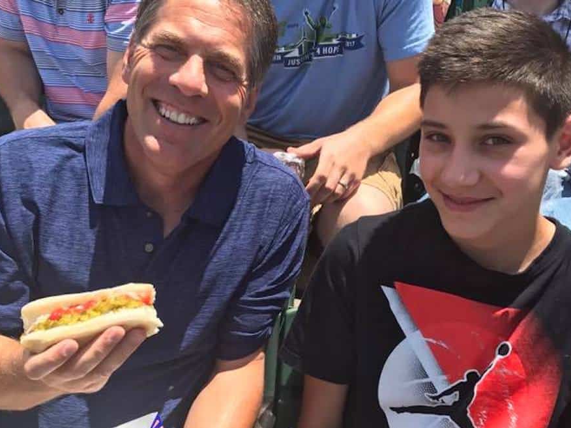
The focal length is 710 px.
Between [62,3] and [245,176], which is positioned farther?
[62,3]

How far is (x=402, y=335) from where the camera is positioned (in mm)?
1644

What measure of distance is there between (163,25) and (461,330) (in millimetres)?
956

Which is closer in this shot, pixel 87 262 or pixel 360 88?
pixel 87 262

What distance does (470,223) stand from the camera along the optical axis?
4.92 feet

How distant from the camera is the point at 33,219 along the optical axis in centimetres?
157

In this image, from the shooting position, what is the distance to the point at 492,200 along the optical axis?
149 cm

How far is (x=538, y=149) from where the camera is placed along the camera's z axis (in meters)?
1.47

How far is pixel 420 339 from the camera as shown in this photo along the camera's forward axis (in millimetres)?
1625

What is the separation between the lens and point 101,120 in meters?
1.66

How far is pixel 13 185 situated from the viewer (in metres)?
1.54

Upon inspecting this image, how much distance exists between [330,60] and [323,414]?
118 centimetres

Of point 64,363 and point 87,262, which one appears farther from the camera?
point 87,262

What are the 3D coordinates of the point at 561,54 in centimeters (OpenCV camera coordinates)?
(60, -35, 154)

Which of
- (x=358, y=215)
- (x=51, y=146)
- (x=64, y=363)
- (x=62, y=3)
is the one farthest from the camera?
(x=62, y=3)

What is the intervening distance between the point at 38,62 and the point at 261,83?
124cm

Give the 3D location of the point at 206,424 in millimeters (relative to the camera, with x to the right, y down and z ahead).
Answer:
(-187, 498, 1686)

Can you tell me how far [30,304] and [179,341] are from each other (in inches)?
14.6

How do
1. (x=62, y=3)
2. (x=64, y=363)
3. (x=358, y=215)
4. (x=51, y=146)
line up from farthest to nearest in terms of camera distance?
(x=62, y=3), (x=358, y=215), (x=51, y=146), (x=64, y=363)

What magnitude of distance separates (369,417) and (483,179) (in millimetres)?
636

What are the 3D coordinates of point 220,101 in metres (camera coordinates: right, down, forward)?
(-0.15, -0.25, 1.61)

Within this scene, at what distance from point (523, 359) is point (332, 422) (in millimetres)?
500

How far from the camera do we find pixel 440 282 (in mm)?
1618
